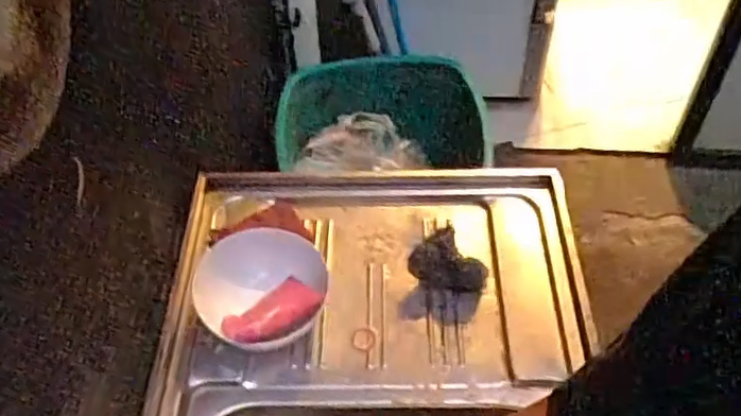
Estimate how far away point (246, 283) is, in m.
0.729
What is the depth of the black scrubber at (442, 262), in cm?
78.6
